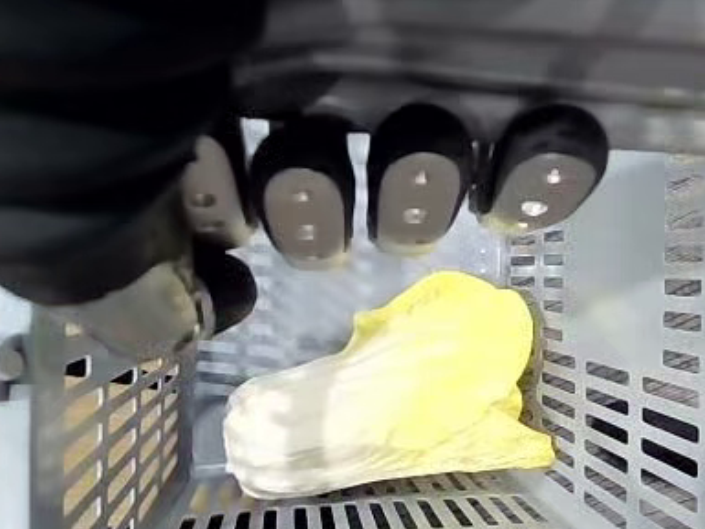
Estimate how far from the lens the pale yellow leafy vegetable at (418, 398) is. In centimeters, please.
Somewhere near 30.9 cm.
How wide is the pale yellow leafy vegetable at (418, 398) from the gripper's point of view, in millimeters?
Roughly 92 mm.
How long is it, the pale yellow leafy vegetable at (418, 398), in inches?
6.6 in, roughly.
